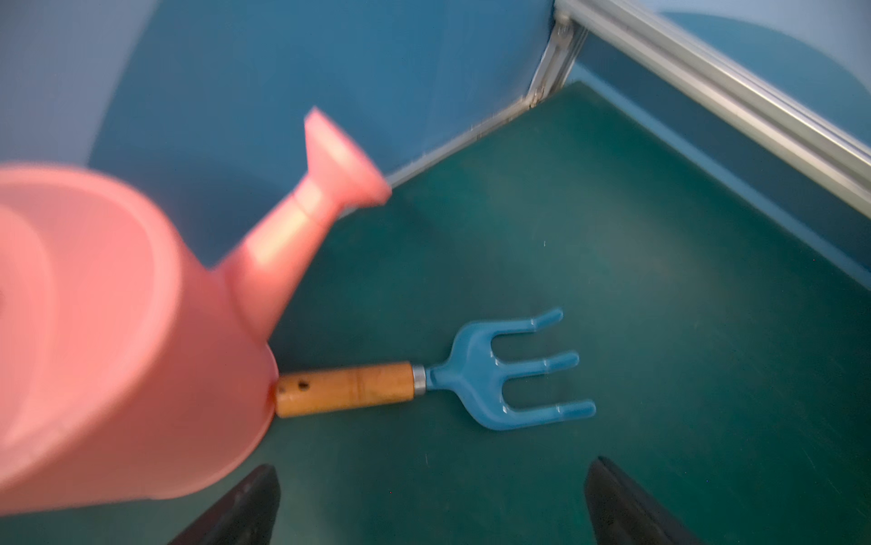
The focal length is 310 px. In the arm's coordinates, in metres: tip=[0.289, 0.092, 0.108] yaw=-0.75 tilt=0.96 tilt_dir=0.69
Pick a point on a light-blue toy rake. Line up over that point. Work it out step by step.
Light-blue toy rake: pixel (473, 373)
Going straight down, the gripper lands at: (395, 471)
Offset right in the image ≈ 0.048 m
Offset up in the image ≈ 0.053 m
Image right, in the arm's axes = (cos(yaw), sin(yaw)) = (cos(-0.75), sin(-0.75)) = (0.732, -0.682)
Image up, in the arm's axes = (-sin(yaw), cos(yaw)) = (0.682, 0.732)
Move = offset right × image right + offset up × image up = 0.048 × (0.732, -0.682) + 0.053 × (0.682, 0.732) = (0.071, 0.006) m
Goal = tip + move = (0.289, 0.092) + (0.071, 0.006) = (0.360, 0.098) m
Distance to move = √(0.071² + 0.006²) = 0.071 m
Lined up to begin with (within 0.02 m)? 0.071 ≥ 0.02, so no
